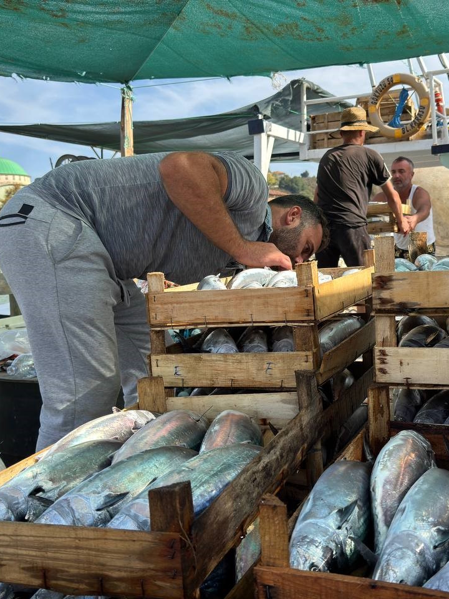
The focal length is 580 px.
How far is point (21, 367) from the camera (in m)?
4.367
